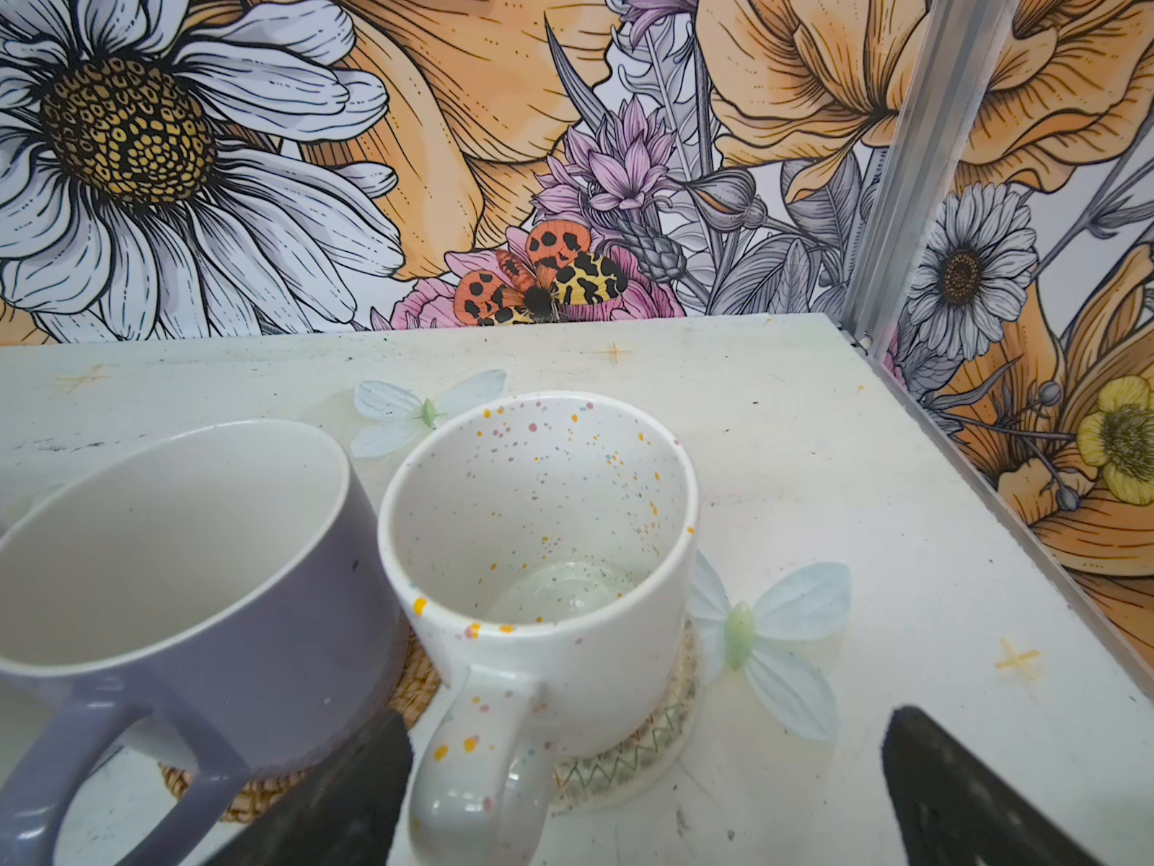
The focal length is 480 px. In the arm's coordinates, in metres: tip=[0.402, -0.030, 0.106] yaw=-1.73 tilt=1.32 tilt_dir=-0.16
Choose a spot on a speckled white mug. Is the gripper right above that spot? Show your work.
Speckled white mug: at (543, 503)
Spot straight below the gripper: (646, 859)
Gap right in the image ≈ -0.044 m
Gap up in the image ≈ 0.096 m
Image right, in the arm's axes = (cos(yaw), sin(yaw)) = (cos(-1.73), sin(-1.73)) = (-0.159, -0.987)
Image up, in the arm's axes = (-sin(yaw), cos(yaw)) = (0.987, -0.159)
Move = gap right * image right + gap up * image up = -0.044 * (-0.159, -0.987) + 0.096 * (0.987, -0.159) = (0.102, 0.028) m
Goal = tip + move = (0.402, -0.030) + (0.102, 0.028) = (0.504, -0.002) m
Distance to move = sqrt(0.102^2 + 0.028^2) = 0.106 m
Lined up (within 0.02 m)? 0.106 >= 0.02, so no
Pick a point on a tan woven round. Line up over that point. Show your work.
Tan woven round: at (418, 683)
Spot straight below the gripper: (646, 859)
Gap right in the image ≈ -0.093 m
Gap up in the image ≈ 0.052 m
Image right, in the arm's axes = (cos(yaw), sin(yaw)) = (cos(-1.73), sin(-1.73)) = (-0.159, -0.987)
Image up, in the arm's axes = (-sin(yaw), cos(yaw)) = (0.987, -0.159)
Move = gap right * image right + gap up * image up = -0.093 * (-0.159, -0.987) + 0.052 * (0.987, -0.159) = (0.066, 0.084) m
Goal = tip + move = (0.402, -0.030) + (0.066, 0.084) = (0.468, 0.054) m
Distance to move = sqrt(0.066^2 + 0.084^2) = 0.107 m
Lined up to begin with (within 0.02 m)? 0.107 >= 0.02, so no
